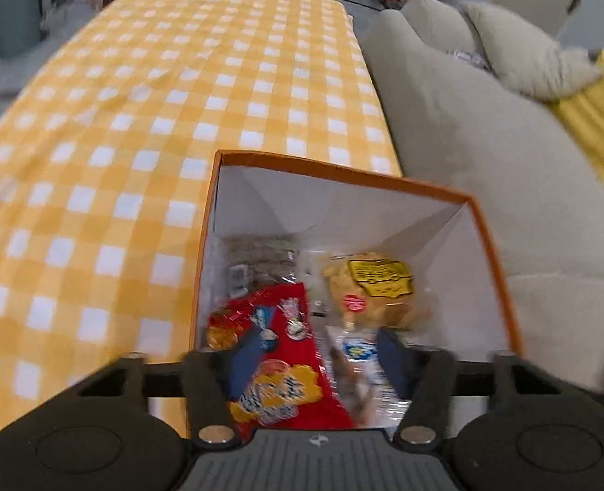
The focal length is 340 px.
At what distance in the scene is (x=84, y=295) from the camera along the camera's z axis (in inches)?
9.65

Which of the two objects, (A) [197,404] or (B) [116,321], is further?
(B) [116,321]

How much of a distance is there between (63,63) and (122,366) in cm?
55.8

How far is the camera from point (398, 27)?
2.804ft

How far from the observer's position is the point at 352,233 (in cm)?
29.5

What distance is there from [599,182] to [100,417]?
1.024 m

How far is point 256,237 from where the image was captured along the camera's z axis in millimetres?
289

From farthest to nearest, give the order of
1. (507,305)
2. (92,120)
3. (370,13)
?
(370,13) > (92,120) > (507,305)

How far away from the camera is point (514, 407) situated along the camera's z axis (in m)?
0.059

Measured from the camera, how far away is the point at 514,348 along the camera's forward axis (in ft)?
0.637

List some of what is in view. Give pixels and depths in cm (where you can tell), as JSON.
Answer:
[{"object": "red snack bag", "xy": [287, 360], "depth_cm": 22.3}, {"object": "yellow checked table", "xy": [156, 98], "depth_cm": 38.7}, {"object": "orange box", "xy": [354, 175], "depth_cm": 23.7}, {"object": "grey bin", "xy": [11, 15]}, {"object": "yellow-labelled bag", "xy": [375, 289], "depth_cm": 27.4}, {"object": "beige sofa", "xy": [501, 139], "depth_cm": 57.7}]

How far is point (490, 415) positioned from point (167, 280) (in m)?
0.264

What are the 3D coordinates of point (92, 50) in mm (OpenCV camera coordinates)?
(-350, -322, 422)

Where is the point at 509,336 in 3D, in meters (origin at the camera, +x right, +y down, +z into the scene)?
(0.144, 0.063, 0.201)

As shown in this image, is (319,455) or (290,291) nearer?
(319,455)

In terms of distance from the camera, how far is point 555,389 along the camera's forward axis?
66 mm

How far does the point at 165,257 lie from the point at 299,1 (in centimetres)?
75.3

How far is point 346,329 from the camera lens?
0.257 meters
